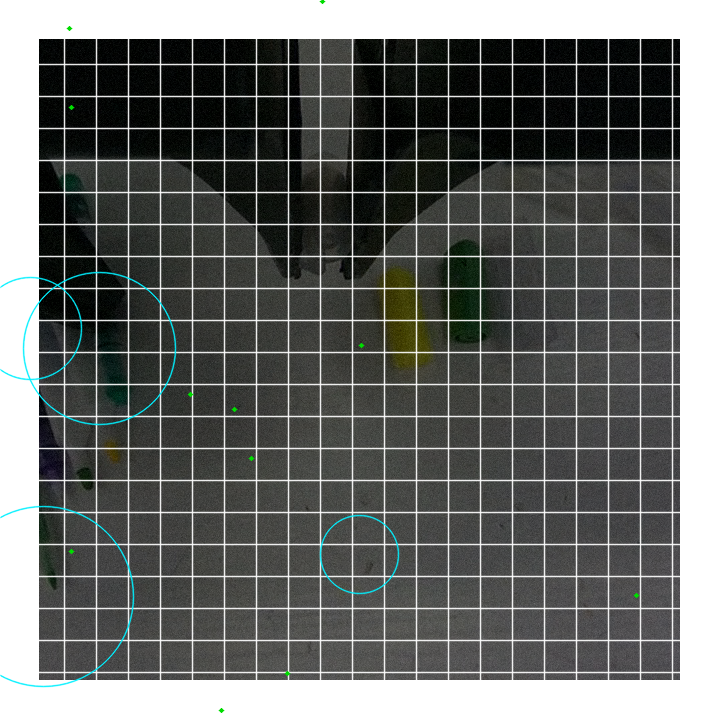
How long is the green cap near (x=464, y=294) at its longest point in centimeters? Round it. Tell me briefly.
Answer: Estimated 3 centimeters.
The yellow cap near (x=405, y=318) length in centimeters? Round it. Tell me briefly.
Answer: around 3 centimeters
